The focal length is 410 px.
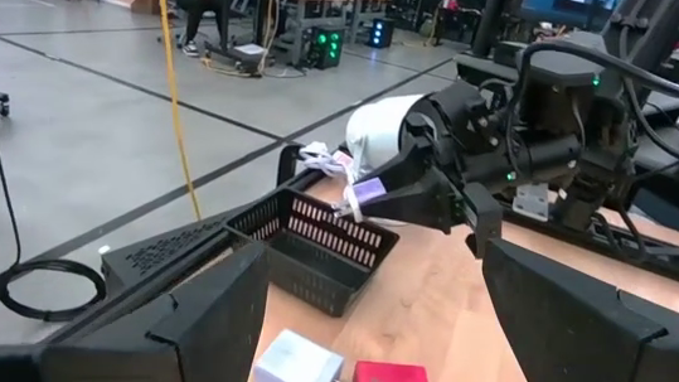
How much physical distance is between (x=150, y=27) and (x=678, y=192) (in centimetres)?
595.8

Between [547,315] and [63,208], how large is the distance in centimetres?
221.2

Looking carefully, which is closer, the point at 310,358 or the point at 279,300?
the point at 310,358

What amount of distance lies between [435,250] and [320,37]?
15.699 ft

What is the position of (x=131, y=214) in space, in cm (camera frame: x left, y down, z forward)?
(97.5, 11.2, 190.2)

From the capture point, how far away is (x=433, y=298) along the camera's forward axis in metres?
0.439

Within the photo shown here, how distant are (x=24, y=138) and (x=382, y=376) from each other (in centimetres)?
284.7

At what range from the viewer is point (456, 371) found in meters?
0.360

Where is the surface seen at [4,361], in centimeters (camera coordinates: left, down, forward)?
(2.9, 1.5, 3.6)

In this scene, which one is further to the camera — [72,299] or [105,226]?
[105,226]

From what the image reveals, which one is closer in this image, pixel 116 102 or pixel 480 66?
pixel 480 66

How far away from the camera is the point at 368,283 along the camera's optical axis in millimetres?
403

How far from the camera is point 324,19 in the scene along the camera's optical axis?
489.5 cm

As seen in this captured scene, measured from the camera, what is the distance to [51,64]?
3.613 metres

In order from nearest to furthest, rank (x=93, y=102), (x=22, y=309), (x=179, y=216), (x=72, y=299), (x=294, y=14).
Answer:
(x=22, y=309) → (x=72, y=299) → (x=179, y=216) → (x=93, y=102) → (x=294, y=14)

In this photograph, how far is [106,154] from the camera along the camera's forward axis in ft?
7.796

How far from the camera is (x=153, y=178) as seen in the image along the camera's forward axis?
2219 mm

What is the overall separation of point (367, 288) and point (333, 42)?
16.065 ft

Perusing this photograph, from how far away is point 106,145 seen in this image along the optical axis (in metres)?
2.470

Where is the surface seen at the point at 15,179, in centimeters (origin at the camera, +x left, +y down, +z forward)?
(161.0, -5.6, 199.9)

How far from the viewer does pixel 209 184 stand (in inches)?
89.11

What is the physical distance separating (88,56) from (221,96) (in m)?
1.600

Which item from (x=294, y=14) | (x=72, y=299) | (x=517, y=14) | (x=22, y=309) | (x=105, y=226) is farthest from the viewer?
(x=294, y=14)
